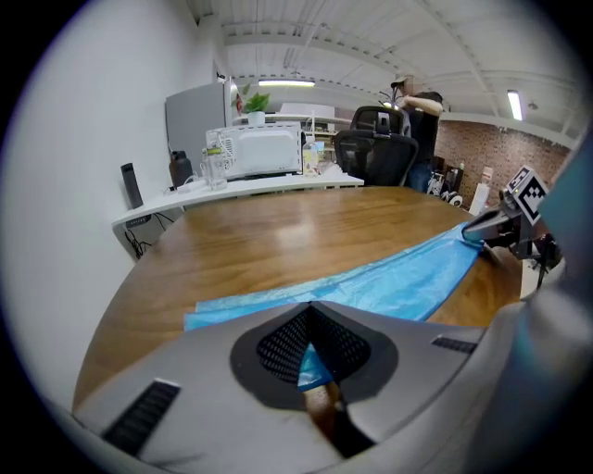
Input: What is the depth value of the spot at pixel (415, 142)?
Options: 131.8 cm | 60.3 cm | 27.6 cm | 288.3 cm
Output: 60.3 cm
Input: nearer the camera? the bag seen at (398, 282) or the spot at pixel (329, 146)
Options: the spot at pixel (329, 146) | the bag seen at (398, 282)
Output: the bag seen at (398, 282)
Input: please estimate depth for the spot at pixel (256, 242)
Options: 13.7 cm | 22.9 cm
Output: 22.9 cm
